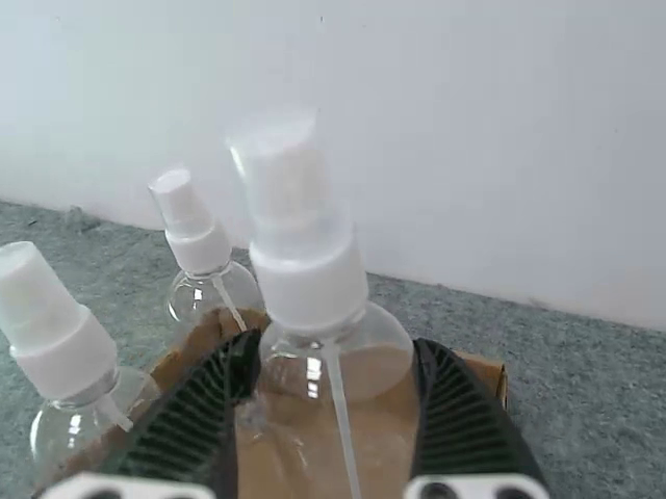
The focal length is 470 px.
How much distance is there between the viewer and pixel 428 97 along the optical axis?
30.3 cm

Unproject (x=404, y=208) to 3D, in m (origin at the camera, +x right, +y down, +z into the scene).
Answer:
(0.046, -0.032, 0.350)

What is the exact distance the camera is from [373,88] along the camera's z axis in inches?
12.32

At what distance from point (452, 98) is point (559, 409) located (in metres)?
0.198

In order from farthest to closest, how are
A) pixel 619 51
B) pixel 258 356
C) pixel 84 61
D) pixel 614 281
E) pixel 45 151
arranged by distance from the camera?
pixel 45 151 → pixel 84 61 → pixel 614 281 → pixel 619 51 → pixel 258 356

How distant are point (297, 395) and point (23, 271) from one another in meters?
0.078

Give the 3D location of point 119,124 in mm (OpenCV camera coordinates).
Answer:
(-191, -108, 401)

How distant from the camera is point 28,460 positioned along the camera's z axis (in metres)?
0.241

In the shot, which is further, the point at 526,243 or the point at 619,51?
the point at 526,243

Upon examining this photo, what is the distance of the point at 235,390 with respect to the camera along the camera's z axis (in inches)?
3.98

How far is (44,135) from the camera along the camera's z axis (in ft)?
1.439

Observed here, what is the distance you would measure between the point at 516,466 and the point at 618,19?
0.260 metres

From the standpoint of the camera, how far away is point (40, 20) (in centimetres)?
37.4

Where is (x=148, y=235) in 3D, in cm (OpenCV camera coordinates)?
(-18.1, -1.4, 43.8)

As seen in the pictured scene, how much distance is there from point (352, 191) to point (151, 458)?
0.295 meters

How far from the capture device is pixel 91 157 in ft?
1.417

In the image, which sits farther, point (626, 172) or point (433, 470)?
point (626, 172)

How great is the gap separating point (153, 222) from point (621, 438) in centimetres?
40.2

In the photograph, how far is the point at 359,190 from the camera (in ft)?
1.165

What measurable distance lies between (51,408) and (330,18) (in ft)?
0.863

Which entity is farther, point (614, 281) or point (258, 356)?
point (614, 281)

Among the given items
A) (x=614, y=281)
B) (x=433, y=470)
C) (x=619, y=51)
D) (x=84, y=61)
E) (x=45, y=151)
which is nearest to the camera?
(x=433, y=470)

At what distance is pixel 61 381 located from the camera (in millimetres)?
133
